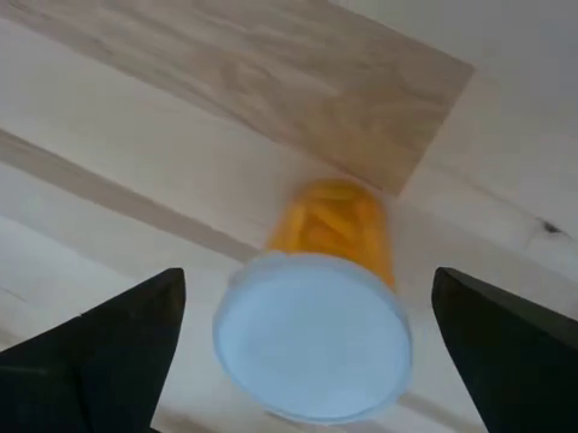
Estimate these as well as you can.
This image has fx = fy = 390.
From fingertips to the white cap at (313, 340), what's the distance (inches)?
=> 0.9 inches
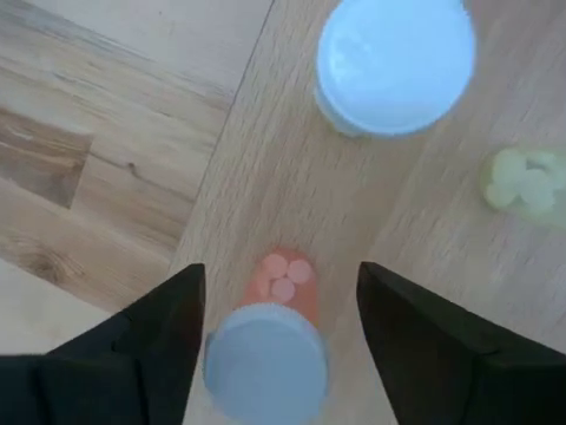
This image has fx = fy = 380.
From fingertips to the white cap at (264, 364), what's the distance?
(A) 2.2 inches (B) 1.3 inches (C) 0.8 inches
=> B
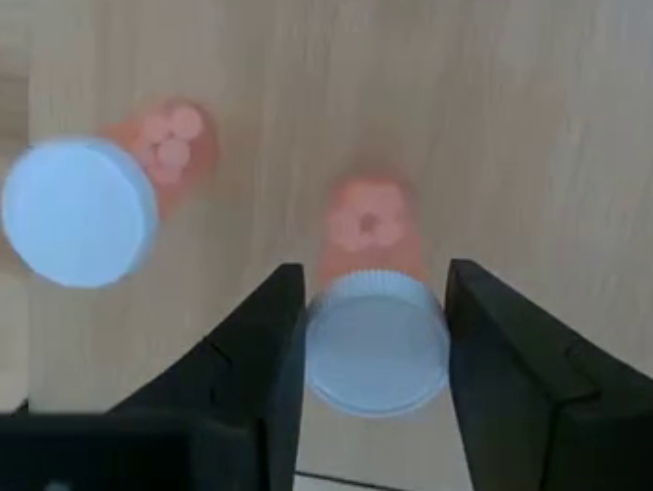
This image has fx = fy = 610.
From fingertips to the white cap at (80, 203), what's the distance?
(A) 2.9 inches (B) 2.0 inches (C) 4.1 inches
=> B
